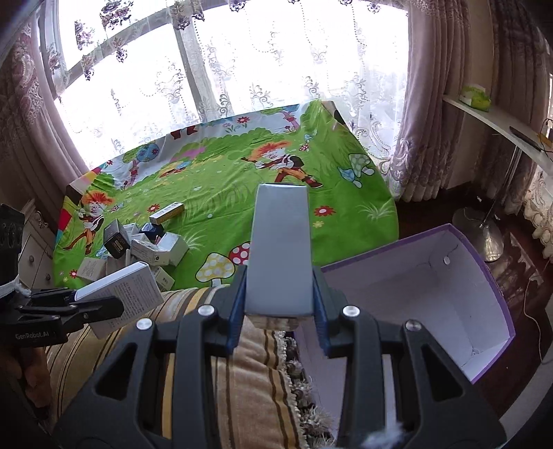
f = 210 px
distant one of the point at x=120, y=323, the point at x=354, y=331 = point at x=120, y=323
nearer the camera, the point at x=235, y=287 or the point at x=248, y=183 = point at x=235, y=287
the point at x=185, y=194 depth (from camera) (inches) = 19.1
viewer distance to the point at x=222, y=274 (inches) = 12.1
distance between the point at x=248, y=183 and the point at x=185, y=194 (inches) = 6.4
the point at x=391, y=220 z-depth (inches) = 12.8
